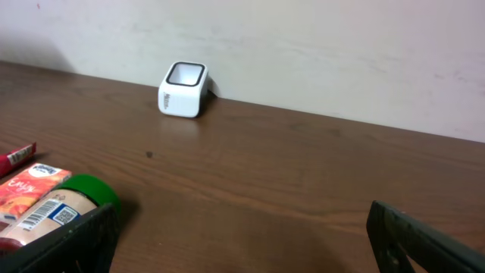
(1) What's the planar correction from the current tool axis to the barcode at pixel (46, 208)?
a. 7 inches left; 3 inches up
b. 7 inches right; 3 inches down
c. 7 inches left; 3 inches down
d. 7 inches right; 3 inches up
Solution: c
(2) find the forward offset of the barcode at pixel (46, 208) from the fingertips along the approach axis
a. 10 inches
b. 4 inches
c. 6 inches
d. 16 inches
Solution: b
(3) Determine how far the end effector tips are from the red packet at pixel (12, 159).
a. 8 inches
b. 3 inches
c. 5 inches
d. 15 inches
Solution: d
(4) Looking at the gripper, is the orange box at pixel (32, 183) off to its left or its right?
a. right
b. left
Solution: b
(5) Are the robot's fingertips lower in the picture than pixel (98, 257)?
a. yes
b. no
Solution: b
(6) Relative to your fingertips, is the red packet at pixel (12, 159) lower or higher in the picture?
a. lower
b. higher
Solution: b
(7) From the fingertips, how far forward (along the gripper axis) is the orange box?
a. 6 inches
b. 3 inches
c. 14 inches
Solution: a
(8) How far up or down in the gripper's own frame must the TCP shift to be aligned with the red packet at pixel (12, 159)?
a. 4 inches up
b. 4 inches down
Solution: b
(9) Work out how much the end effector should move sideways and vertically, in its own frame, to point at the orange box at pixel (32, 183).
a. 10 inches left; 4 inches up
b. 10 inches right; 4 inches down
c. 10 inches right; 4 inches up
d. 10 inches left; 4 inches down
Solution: d
